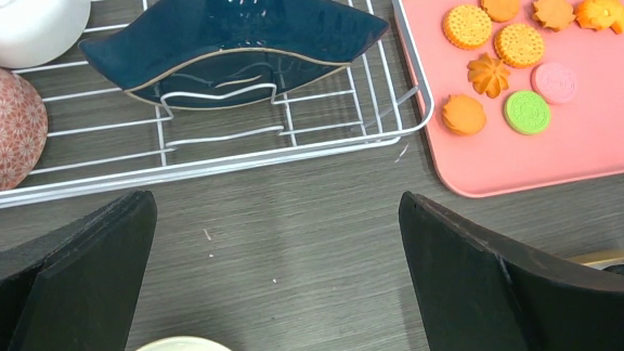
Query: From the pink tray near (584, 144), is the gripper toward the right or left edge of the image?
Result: left
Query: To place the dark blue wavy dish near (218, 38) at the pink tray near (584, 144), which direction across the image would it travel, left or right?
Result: right
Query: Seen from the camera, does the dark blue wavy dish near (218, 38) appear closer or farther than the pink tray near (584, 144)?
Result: closer
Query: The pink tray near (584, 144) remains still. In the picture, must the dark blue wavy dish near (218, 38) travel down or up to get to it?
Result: down
